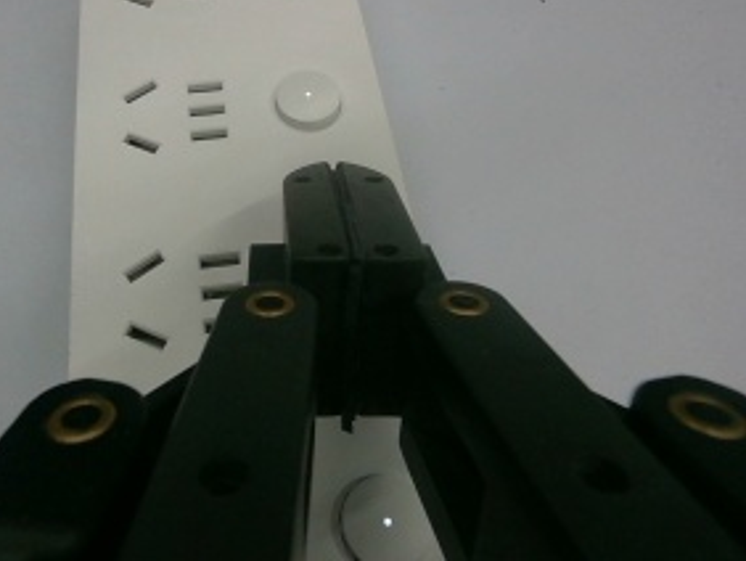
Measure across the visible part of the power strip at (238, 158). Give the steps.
Actual size ≈ 7.0 cm
Edge pixels: (78, 153), (398, 163)
Apparent size = √((398 − 78)² + (163 − 153)²) = 320 px
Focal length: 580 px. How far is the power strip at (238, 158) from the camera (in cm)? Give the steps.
Distance from the camera = focal length × actual size ÷ apparent size = 580 × 7.0 ÷ 320 = 12.7 cm
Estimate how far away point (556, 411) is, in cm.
5.9
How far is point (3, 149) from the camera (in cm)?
16.2
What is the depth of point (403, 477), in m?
0.086
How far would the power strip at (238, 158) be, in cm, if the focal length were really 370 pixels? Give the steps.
Distance from the camera = focal length × actual size ÷ apparent size = 370 × 7.0 ÷ 320 = 8.1 cm
